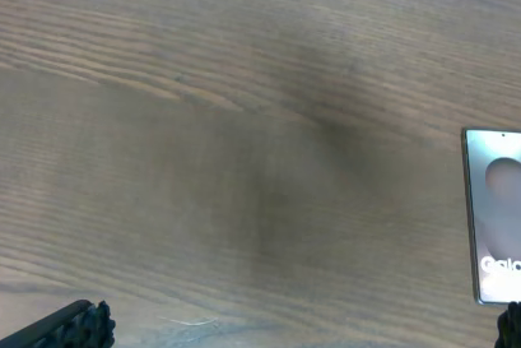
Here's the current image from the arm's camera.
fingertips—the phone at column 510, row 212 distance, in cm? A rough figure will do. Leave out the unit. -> 34
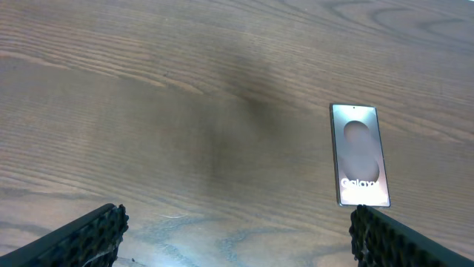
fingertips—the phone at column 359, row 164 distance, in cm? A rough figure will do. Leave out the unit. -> 34
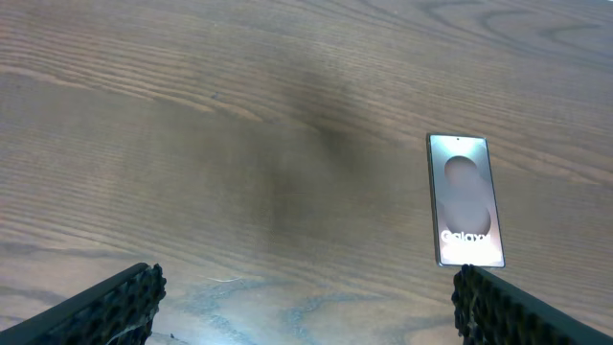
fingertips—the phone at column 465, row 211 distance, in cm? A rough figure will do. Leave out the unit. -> 34
